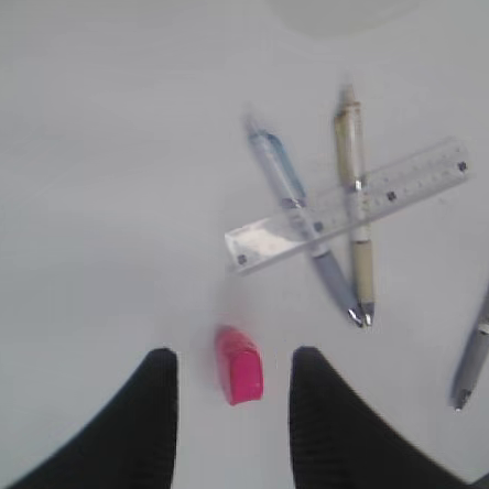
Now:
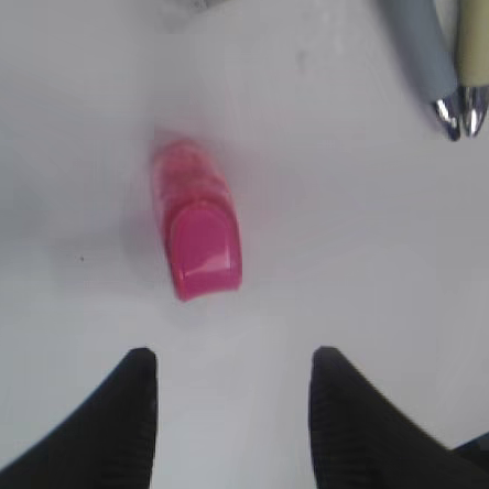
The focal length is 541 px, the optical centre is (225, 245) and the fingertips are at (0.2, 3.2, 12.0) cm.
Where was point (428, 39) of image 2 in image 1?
[340, 283]
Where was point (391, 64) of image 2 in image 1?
[326, 294]
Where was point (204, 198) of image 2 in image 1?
[247, 349]
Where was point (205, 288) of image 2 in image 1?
[246, 396]
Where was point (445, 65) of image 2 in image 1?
[350, 294]
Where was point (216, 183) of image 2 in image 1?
[251, 344]
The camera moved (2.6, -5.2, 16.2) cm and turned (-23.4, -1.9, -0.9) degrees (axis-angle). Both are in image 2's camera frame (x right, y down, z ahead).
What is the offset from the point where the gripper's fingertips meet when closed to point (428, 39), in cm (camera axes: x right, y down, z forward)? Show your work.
Same point in image 1: (340, 283)
Lens distortion: small
With the camera's turn undone = (340, 283) rotated by (23.4, 1.9, 0.9) degrees = (367, 56)
Disparity in x = 367 − 428 = -61 px
Pixels from centre = 367 − 225 = 142 px
Depth = (focal length × move right − pixels from centre × move ahead) ÷ disparity = (541 × 2.6 − 142 × 16.2) ÷ (-61) = (1406.6 − 2300.4) ÷ (-61) = -893.8 ÷ (-61) = 14.7 cm
Right of the camera = (x − centre x) × depth ÷ focal length = (428 − 225) × 14.7 ÷ 541 = 5.5 cm
Down from the camera = (y − centre y) × depth ÷ focal length = (39 − 245) × 14.7 ÷ 541 = -5.6 cm
From the fingertips = (right, down, depth) − fingertips = (5.5, -5.6, 14.7) − (0.2, 3.2, 12.0) = (5.3, -8.8, 2.7) cm
Would the fingertips close on that exact spot? no
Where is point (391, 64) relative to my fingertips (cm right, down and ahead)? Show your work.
Same point in image 1: (326, 294)
Lens distortion: small
With the camera's turn undone = (326, 294) rotated by (23.4, 1.9, 0.9) degrees = (351, 68)
Disparity in x = 351 − 391 = -40 px
Pixels from centre = 351 − 225 = 126 px
Depth = (focal length × move right − pixels from centre × move ahead) ÷ disparity = (541 × 2.6 − 126 × 16.2) ÷ (-40) = (1406.6 − 2041.2) ÷ (-40) = -634.6 ÷ (-40) = 15.9 cm
Right of the camera = (x − centre x) × depth ÷ focal length = (391 − 225) × 15.9 ÷ 541 = 4.9 cm
Down from the camera = (y − centre y) × depth ÷ focal length = (64 − 245) × 15.9 ÷ 541 = -5.3 cm
From the fingertips = (right, down, depth) − fingertips = (4.9, -5.3, 15.9) − (0.2, 3.2, 12.0) = (4.7, -8.5, 3.9) cm
Would the fingertips close on that exact spot? no
